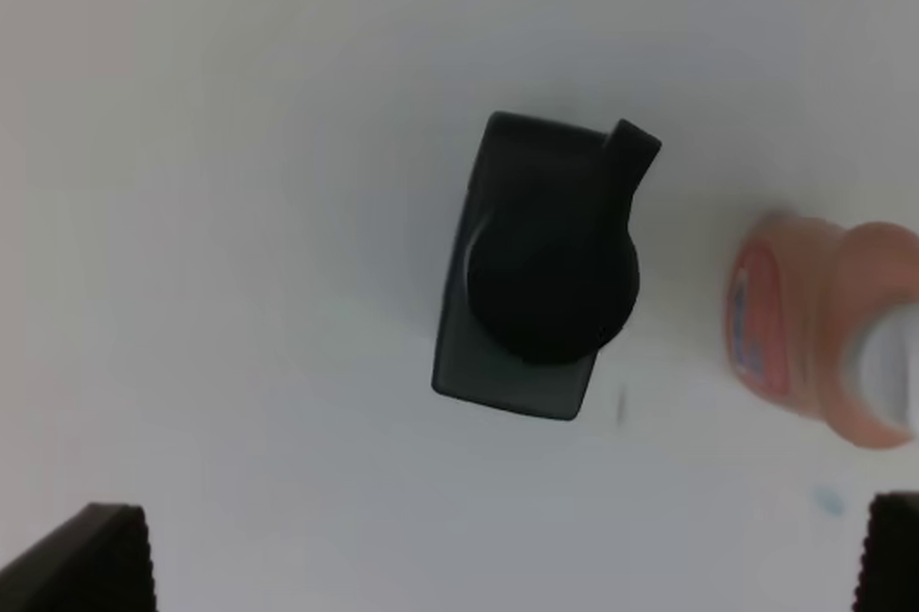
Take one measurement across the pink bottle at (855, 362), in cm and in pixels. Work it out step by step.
Real span ≈ 5.5 cm
Endpoints: (849, 440), (866, 224)
Span in the image = sqrt((866 - 849)^2 + (440 - 224)^2) = 217 px
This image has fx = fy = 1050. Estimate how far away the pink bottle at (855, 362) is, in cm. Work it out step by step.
Depth = focal length * real span / span in the image = 1050 * 5.5 / 217 = 26.6 cm
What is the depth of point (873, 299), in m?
0.242
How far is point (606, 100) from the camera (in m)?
0.337
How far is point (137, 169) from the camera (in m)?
0.339
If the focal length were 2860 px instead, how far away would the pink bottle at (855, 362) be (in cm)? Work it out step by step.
Depth = focal length * real span / span in the image = 2860 * 5.5 / 217 = 72.5 cm
